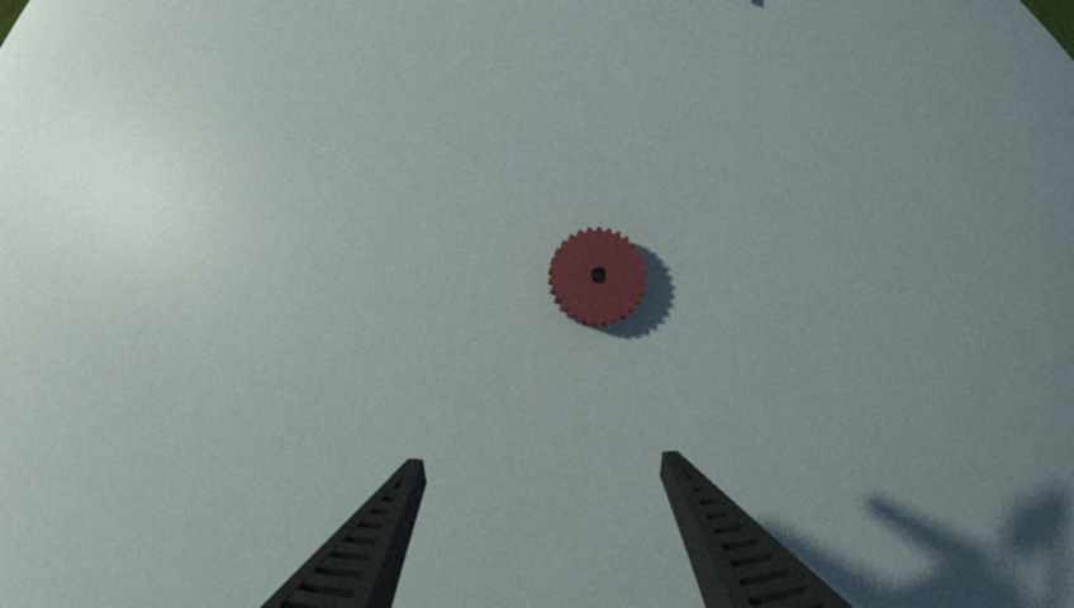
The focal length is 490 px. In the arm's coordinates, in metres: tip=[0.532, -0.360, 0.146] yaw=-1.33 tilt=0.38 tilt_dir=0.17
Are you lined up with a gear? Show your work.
Gear: pixel (604, 261)
Where the gripper would land: (535, 419)
Error right in the image ≈ 0.034 m
Error up in the image ≈ 0.073 m
Image right, in the arm's axes = (cos(yaw), sin(yaw)) = (cos(-1.33), sin(-1.33)) = (0.238, -0.971)
Image up, in the arm's axes = (-sin(yaw), cos(yaw)) = (0.971, 0.238)
Move = error right × image right + error up × image up = 0.034 × (0.238, -0.971) + 0.073 × (0.971, 0.238) = (0.079, -0.016) m
Target = tip + move = (0.532, -0.360) + (0.079, -0.016) = (0.611, -0.376) m
Distance to move = √(0.079² + (-0.016)²) = 0.081 m
Lined up (within 0.02 m)? 0.081 ≥ 0.02, so no
